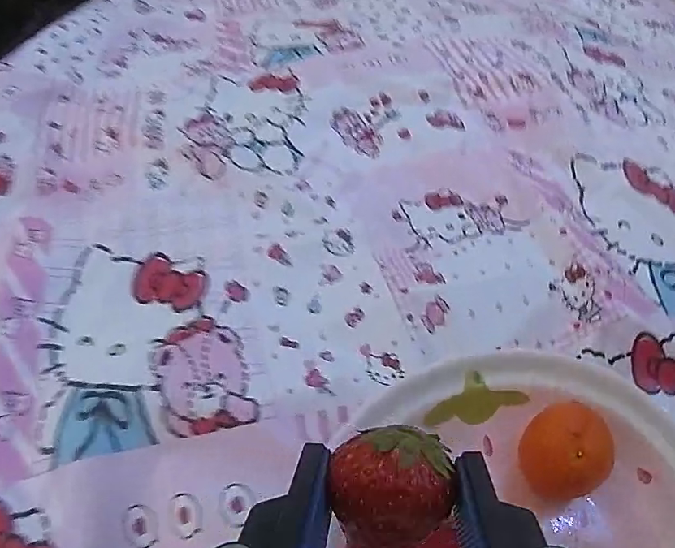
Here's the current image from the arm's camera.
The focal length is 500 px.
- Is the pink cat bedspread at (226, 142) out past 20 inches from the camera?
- Nope
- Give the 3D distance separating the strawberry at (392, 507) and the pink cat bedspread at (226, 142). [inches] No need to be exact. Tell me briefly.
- Roughly 12 inches in a straight line.
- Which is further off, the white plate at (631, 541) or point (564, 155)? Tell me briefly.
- Point (564, 155), I'd say.
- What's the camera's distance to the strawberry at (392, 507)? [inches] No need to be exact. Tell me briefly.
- About 4 inches from the camera.
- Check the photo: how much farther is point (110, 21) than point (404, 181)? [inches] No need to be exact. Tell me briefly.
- Around 5 inches, I think.
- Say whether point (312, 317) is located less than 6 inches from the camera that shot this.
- Nope
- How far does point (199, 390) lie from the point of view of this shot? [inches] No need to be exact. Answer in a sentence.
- The camera is 8 inches from point (199, 390).
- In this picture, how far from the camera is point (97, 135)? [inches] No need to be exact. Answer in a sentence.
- The depth is 13 inches.
